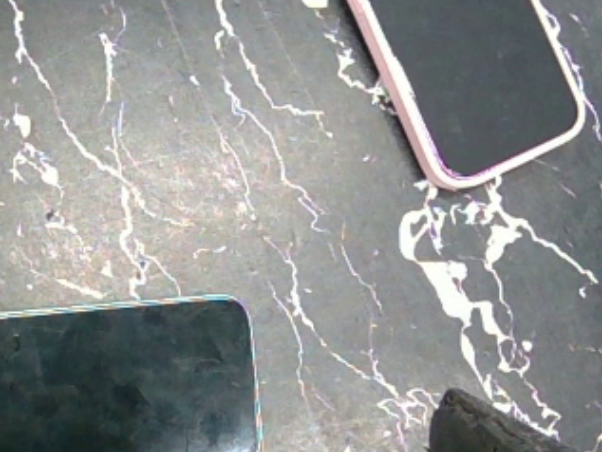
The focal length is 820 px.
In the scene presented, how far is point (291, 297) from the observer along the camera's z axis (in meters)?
0.326

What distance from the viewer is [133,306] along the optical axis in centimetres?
29.9

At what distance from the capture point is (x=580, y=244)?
368 millimetres

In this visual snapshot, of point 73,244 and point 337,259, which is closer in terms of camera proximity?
point 73,244

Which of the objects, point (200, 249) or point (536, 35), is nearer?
point (200, 249)

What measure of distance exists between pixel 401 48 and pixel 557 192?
92 mm

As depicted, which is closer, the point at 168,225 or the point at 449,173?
the point at 168,225

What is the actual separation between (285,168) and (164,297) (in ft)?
0.235

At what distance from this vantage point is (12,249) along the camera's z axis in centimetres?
29.7

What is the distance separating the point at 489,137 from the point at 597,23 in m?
0.085

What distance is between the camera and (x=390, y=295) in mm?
338

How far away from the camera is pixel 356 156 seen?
0.344 meters

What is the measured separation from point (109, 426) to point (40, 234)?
0.250 feet

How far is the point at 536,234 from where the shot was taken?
0.363m

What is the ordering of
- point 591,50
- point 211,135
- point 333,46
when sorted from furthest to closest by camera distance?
point 591,50 → point 333,46 → point 211,135

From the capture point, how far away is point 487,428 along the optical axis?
124 millimetres

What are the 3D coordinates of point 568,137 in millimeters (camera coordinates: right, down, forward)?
(109, -35, 362)

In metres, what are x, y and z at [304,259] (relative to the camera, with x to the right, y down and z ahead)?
(0.001, 0.014, 0.330)

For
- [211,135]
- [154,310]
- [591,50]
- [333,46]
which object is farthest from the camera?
[591,50]

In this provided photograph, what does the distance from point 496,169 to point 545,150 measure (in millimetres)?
25

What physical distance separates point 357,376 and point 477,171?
0.096 m

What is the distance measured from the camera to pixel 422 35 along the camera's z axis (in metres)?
0.349

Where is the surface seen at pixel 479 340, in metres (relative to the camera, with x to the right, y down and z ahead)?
(0.072, 0.048, 0.346)
